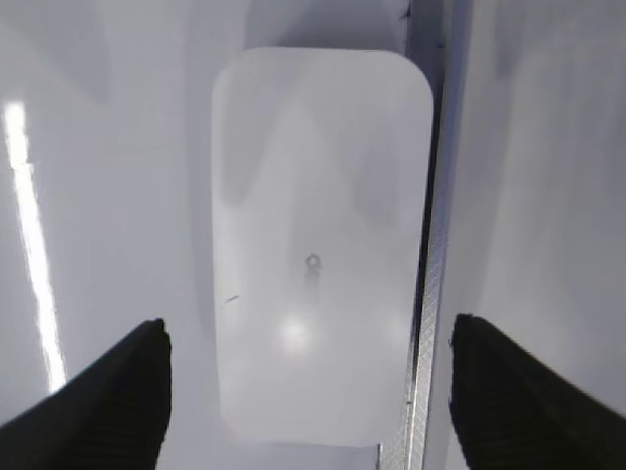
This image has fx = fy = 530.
Query: How wide is the eraser @ 317,243 from the gripper's point of view?
(A) 11.1 centimeters (B) 6.4 centimeters
Result: B
Query: How far from the camera would you say the eraser @ 317,243 is?
(A) 28.4 centimeters (B) 16.3 centimeters (C) 5.4 centimeters (D) 9.4 centimeters
Result: B
Query: how big is the eraser @ 317,243 lengthwise
(A) 20.1 centimeters (B) 45.2 centimeters (C) 13.4 centimeters (D) 30.2 centimeters
Result: C
